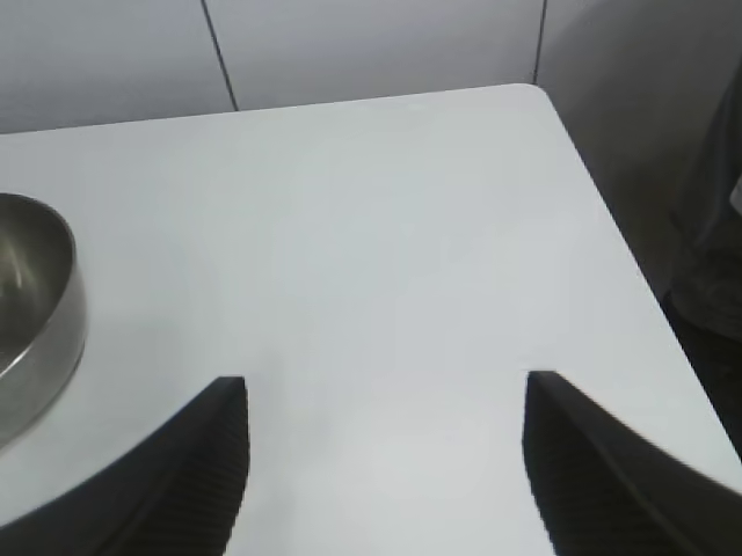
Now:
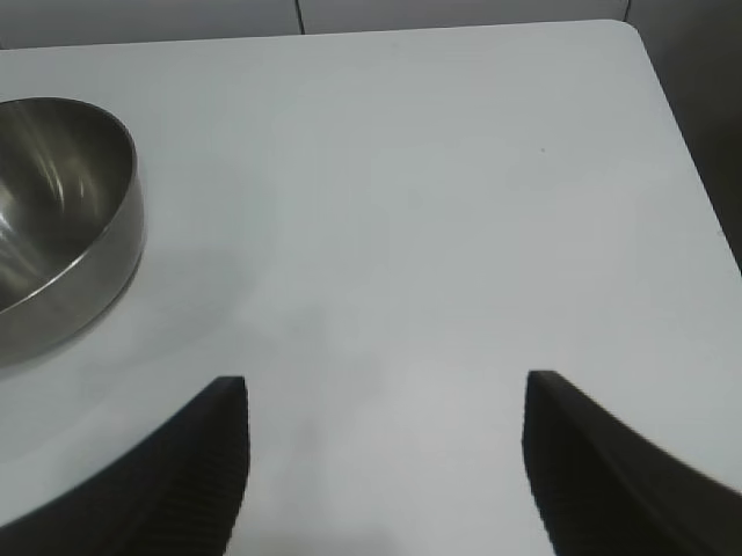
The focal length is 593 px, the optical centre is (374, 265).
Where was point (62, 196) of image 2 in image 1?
[2, 290]
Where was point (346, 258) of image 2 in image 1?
[294, 326]
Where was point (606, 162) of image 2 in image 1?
[529, 214]
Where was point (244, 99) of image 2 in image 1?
[181, 176]
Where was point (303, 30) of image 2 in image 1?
[235, 105]
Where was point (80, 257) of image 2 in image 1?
[24, 352]
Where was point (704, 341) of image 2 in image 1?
[634, 374]
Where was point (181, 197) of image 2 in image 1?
[123, 279]
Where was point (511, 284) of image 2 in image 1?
[454, 336]
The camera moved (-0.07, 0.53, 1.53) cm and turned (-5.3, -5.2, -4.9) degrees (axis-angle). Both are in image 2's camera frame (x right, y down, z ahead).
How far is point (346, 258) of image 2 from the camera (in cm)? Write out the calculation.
Same point in image 1: (294, 326)
Lens distortion: small
With the camera's turn undone = (294, 326) rotated by (5.3, 5.2, 4.9) degrees = (346, 266)
Parallax in y = 266 - 258 = 8 px, too small to triangulate
Depth ~ 41.7 cm
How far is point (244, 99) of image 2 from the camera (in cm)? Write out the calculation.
Same point in image 1: (181, 176)
Lens distortion: small
With the camera's turn undone = (181, 176) rotated by (5.3, 5.2, 4.9) degrees = (246, 108)
Parallax in y = 108 - 99 = 9 px, too small to triangulate
Depth ~ 55.7 cm
